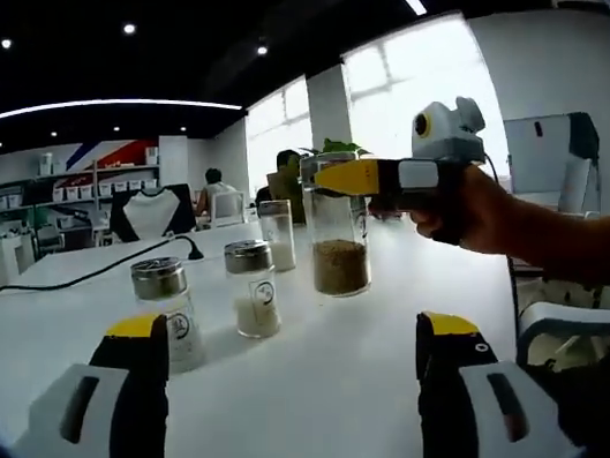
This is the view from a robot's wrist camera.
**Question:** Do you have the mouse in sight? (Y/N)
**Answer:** N

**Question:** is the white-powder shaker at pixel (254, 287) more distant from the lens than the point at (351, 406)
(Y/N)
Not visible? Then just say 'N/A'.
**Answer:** Y

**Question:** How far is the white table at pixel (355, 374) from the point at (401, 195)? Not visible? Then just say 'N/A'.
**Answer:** 0.138 meters

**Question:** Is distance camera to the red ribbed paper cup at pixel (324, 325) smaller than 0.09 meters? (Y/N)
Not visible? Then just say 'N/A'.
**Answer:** N/A

